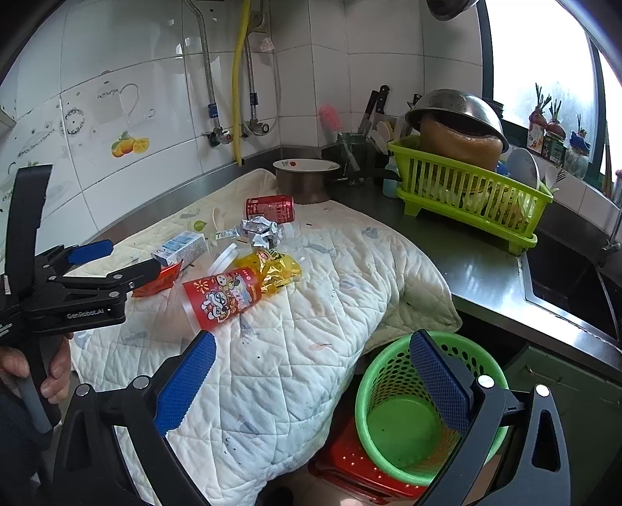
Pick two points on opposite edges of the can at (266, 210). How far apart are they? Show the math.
Actual size ≈ 10.8 cm
Endpoints: (245, 212), (293, 208)
Apparent size = √((293 − 245)² + (212 − 208)²) = 48 px
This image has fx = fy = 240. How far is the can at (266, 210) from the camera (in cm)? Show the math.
Depth = focal length × actual size / apparent size = 240 × 10.8 / 48 = 54.0 cm
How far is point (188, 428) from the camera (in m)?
0.206
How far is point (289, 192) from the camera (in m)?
0.627
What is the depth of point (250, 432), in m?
0.213
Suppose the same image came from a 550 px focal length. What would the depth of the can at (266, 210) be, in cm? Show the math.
Depth = focal length × actual size / apparent size = 550 × 10.8 / 48 = 123.8 cm
